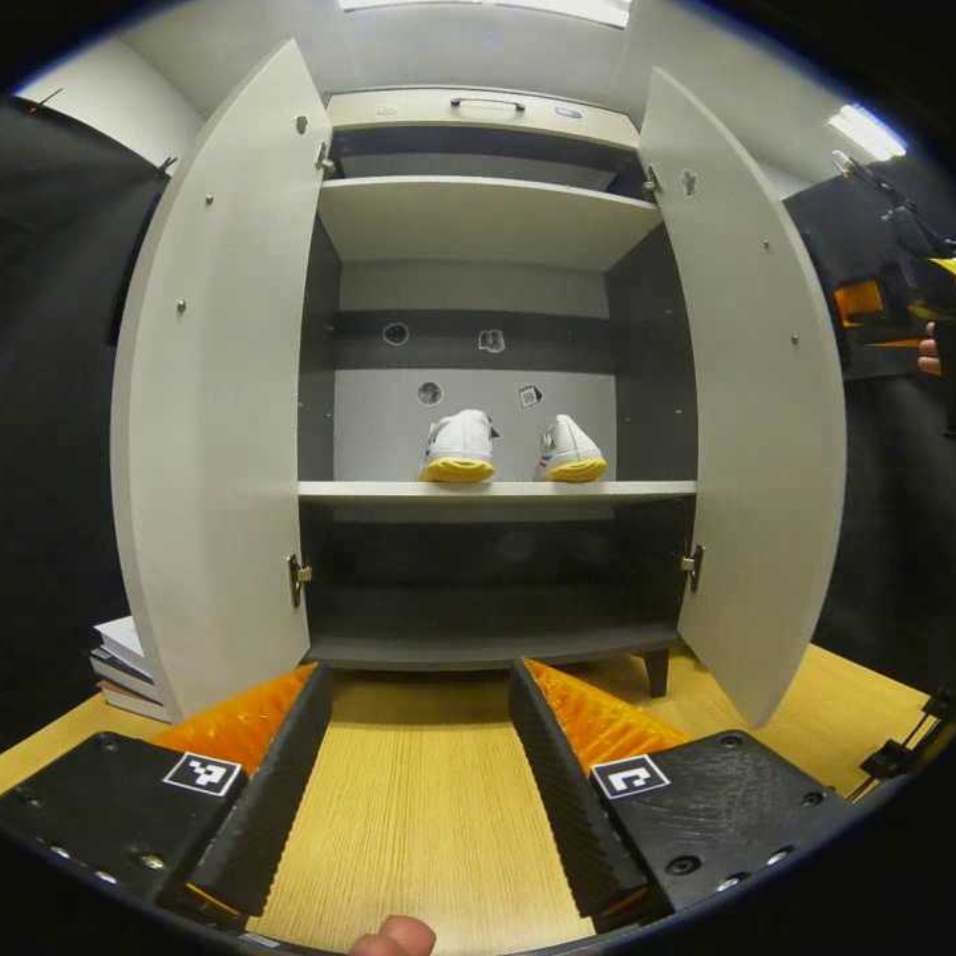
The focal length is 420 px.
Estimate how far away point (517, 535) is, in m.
0.76
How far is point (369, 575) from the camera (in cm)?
77.4
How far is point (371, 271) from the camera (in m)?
0.71
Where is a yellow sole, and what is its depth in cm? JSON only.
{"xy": [448, 469], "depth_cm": 43.6}
